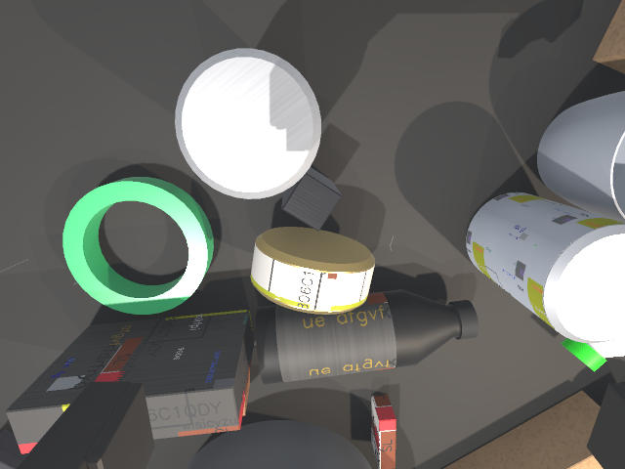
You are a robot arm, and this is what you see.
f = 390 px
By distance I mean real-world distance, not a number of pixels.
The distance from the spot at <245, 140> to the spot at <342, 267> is 102 mm.
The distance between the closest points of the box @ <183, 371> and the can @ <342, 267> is 45 mm.
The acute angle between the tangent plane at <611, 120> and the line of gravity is 1 degree.
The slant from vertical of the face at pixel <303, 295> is 80 degrees.
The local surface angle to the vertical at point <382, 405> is 0 degrees.
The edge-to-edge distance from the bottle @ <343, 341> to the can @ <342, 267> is 9 mm.
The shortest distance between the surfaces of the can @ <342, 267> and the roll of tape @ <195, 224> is 36 mm.
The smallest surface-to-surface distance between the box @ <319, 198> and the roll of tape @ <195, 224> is 64 mm.
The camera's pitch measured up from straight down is 17 degrees.
